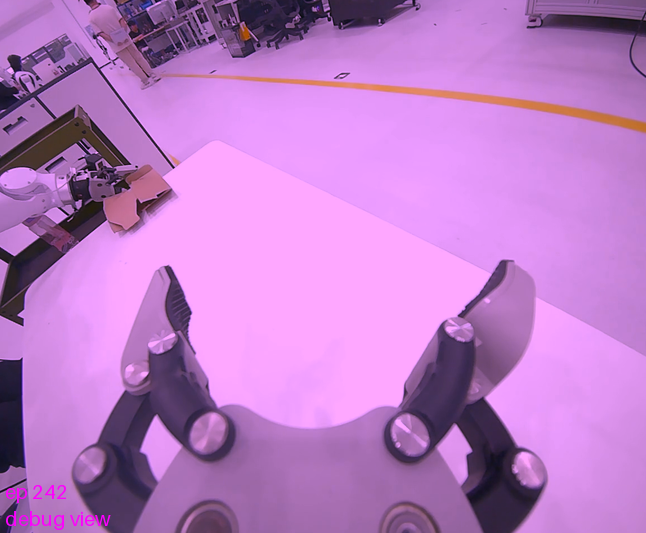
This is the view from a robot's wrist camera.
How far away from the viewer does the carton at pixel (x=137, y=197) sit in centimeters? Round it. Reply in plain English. Along the camera's viewing axis, the carton at pixel (x=137, y=197) is 57 cm out.
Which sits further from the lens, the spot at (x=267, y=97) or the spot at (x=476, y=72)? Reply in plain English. Ranking the spot at (x=476, y=72) and the spot at (x=267, y=97) by depth, the farther comes out as the spot at (x=267, y=97).
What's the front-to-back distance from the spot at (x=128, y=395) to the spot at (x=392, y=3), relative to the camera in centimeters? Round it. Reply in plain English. From the camera, the spot at (x=392, y=3) is more distant than the spot at (x=128, y=395) by 259 cm.
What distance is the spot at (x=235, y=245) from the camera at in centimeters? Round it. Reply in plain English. The distance from the camera to the spot at (x=235, y=245) comes out to 44 cm.
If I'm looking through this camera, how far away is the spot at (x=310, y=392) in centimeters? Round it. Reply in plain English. The camera is separated from the spot at (x=310, y=392) by 28 cm.
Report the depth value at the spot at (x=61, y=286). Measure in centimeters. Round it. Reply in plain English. The camera is separated from the spot at (x=61, y=286) by 52 cm.
